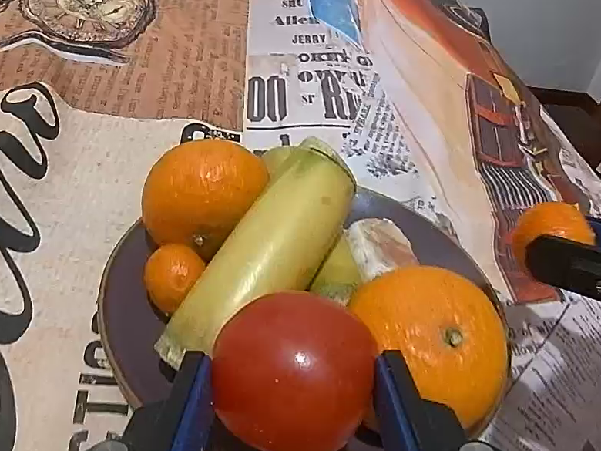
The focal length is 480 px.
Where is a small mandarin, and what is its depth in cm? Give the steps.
Position in the image: (176, 274)
Opposite edges: (151, 300), (189, 246)
Size in pixels = sqrt((189 - 151)**2 + (300 - 246)**2) = 66 px
Actual size ~ 2.8 cm
Distance = focal length * actual size / size in pixels = 480 * 2.8 / 66 = 20.4 cm
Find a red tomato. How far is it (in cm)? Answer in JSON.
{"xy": [296, 375], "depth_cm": 11.1}
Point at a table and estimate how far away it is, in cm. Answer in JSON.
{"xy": [3, 224], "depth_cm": 21.8}
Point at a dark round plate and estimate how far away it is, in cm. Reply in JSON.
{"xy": [119, 332], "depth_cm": 18.2}
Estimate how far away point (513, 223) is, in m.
0.293
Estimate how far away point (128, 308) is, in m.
0.195
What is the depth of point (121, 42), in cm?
35.5
